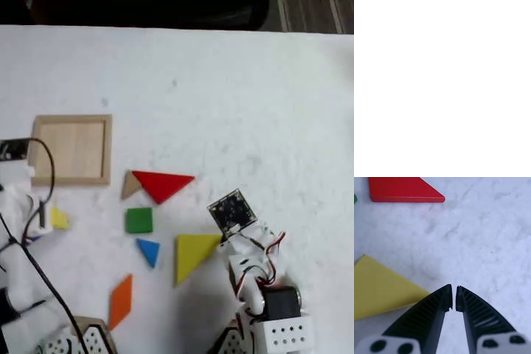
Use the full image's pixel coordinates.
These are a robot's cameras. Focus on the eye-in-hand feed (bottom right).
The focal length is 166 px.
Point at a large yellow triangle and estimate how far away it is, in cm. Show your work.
Position in the image: (374, 288)
Endpoints: (372, 258), (386, 311)
Apparent span = √((386 - 372)² + (311 - 258)²) = 55 px
Actual span ≈ 4.4 cm
Depth = focal length × actual span / apparent span = 166 × 4.4 / 55 = 13.3 cm
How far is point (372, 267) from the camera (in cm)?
13.5
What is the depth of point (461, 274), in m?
0.16
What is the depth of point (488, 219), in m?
0.19
